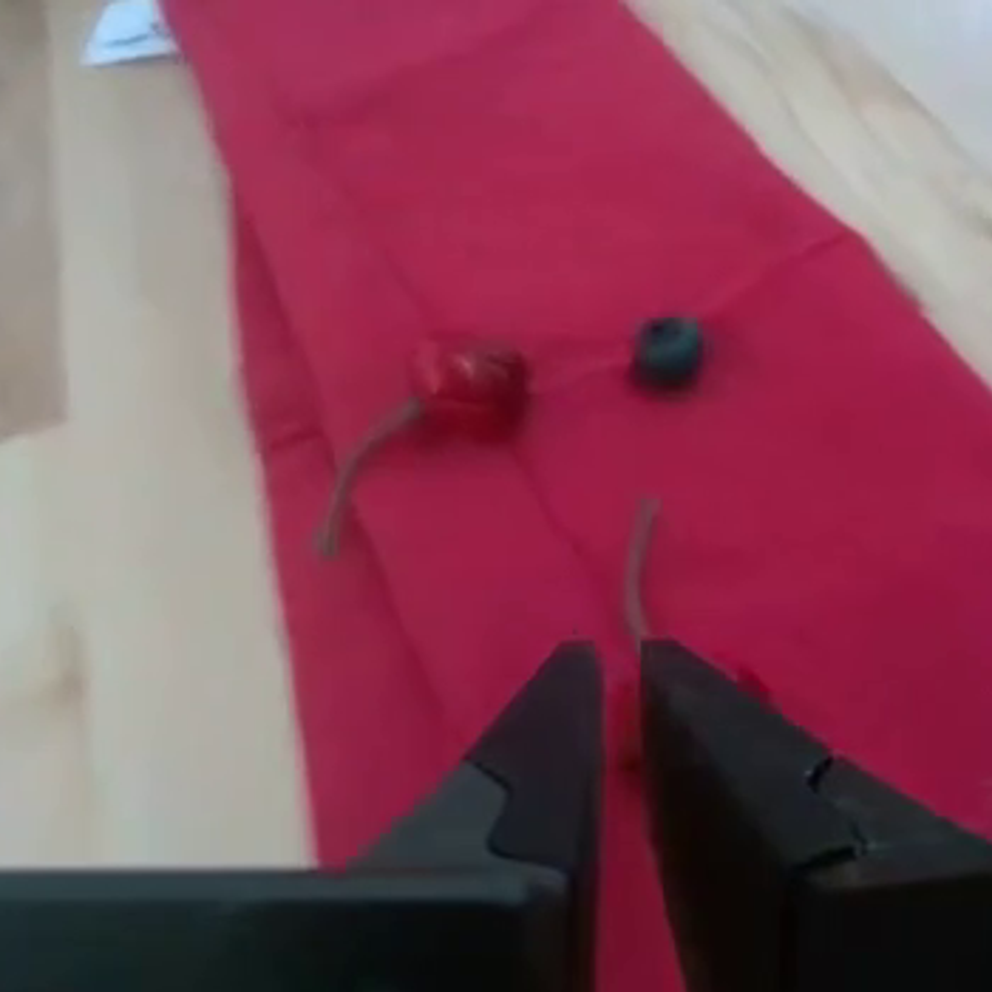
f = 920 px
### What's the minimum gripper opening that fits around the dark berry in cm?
1.4 centimetres

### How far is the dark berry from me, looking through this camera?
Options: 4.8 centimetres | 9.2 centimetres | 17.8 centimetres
17.8 centimetres

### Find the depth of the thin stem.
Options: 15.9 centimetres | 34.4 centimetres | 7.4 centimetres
15.9 centimetres

